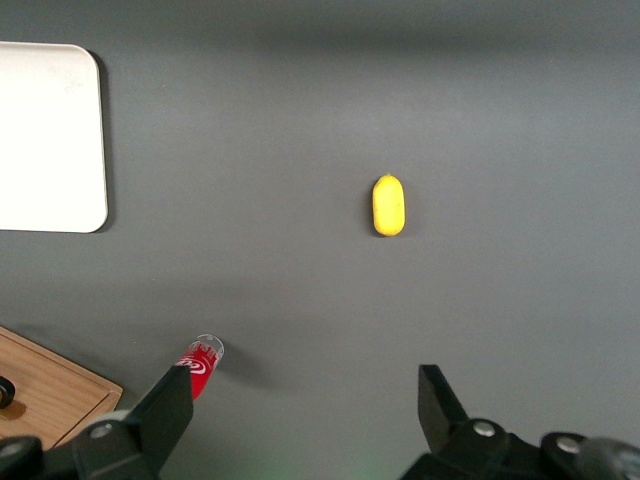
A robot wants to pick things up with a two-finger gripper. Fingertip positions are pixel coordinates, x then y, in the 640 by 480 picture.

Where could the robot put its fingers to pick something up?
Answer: [[364, 206], [406, 203]]

